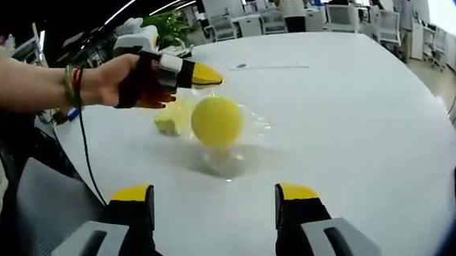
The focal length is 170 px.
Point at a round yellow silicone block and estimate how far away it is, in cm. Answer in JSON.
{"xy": [217, 120], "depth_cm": 24.6}
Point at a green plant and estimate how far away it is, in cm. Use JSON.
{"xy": [173, 27], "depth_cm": 75.8}
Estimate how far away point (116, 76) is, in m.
0.216
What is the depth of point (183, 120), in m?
0.372
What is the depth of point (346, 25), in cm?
159.0
